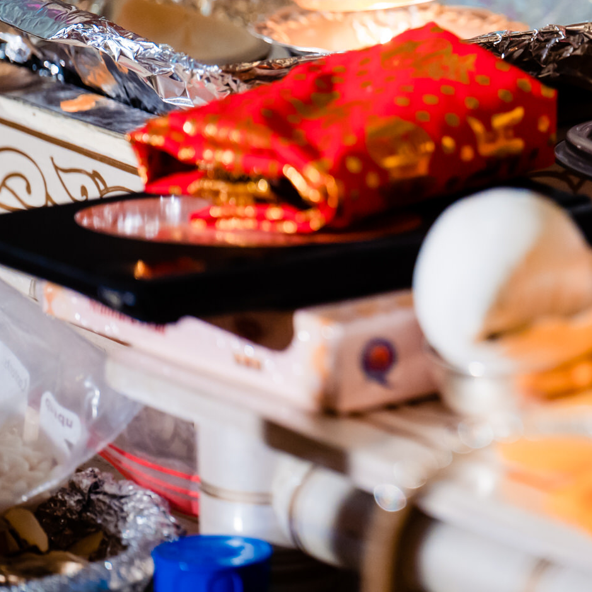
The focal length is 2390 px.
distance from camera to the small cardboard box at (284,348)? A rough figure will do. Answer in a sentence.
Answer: The camera is 956 mm from the small cardboard box at (284,348).
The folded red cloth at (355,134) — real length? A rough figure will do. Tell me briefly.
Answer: around 179 mm
